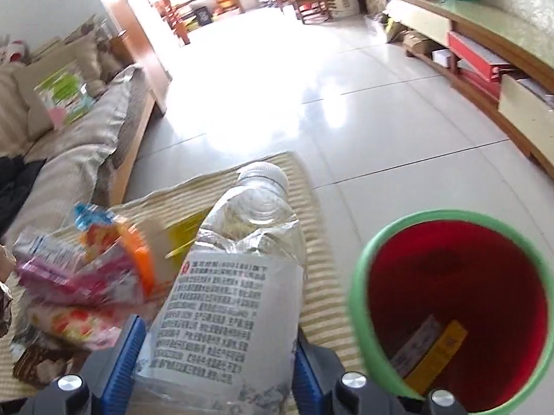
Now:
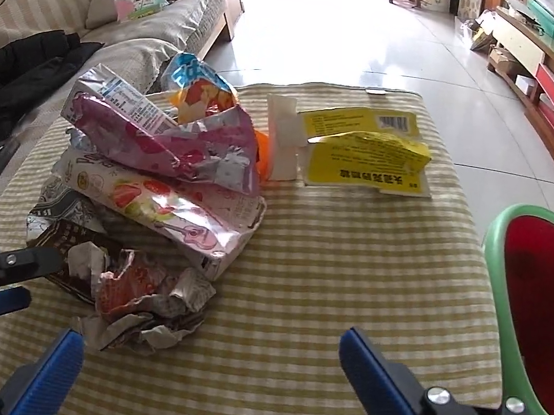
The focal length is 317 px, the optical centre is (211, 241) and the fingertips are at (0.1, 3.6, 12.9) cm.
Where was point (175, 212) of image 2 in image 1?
[91, 331]
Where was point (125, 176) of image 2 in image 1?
[58, 312]
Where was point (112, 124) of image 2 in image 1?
[40, 281]
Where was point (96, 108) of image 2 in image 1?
[26, 273]
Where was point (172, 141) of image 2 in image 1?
[82, 279]
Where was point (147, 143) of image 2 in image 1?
[64, 288]
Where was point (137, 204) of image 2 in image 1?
[68, 330]
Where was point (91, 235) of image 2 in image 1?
[50, 353]
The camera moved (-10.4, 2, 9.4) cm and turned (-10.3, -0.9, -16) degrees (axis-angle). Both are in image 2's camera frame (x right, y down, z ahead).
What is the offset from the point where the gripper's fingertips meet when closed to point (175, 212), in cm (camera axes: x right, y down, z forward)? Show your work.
In image 1: (91, 331)
Lens distortion: too large to triangulate
Depth by eye ≈ 20.5 cm
Right of the camera = (x − centre x) × depth / focal length = (175 − 211) × 20.5 / 317 = -2.3 cm
Down from the camera = (y − centre y) × depth / focal length = (212 − 241) × 20.5 / 317 = -1.9 cm
Offset = (right, down, depth) − fingertips = (-2.3, -1.9, 20.5) − (0.1, 3.6, 12.9) = (-2.4, -5.5, 7.6) cm
Between the fingers? no
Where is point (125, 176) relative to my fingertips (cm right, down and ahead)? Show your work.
In image 1: (58, 312)
Lens distortion: too large to triangulate
Depth by eye ≈ 22.0 cm
Right of the camera ≈ -6.3 cm
Down from the camera ≈ -4.7 cm
Offset = (right, down, depth) − fingertips = (-6.3, -4.7, 22.0) − (0.1, 3.6, 12.9) = (-6.4, -8.3, 9.1) cm
Between the fingers? no
